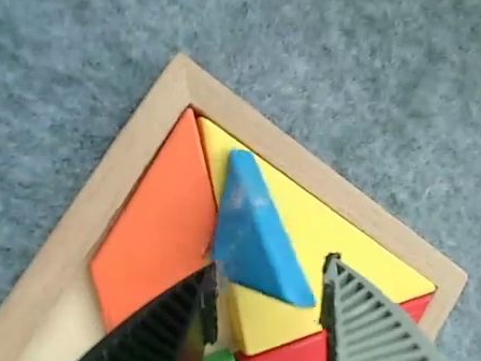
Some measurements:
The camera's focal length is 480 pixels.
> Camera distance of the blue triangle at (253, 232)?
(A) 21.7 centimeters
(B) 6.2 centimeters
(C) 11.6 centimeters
C
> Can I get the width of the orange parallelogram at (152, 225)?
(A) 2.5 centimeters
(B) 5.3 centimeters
A
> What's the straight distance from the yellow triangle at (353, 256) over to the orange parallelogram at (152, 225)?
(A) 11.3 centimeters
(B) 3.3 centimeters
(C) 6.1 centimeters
C
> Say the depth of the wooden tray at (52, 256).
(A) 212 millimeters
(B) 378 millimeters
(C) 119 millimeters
C
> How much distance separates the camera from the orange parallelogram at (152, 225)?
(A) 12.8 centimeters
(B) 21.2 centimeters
A
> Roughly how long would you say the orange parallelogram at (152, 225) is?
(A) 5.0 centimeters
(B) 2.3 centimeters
A
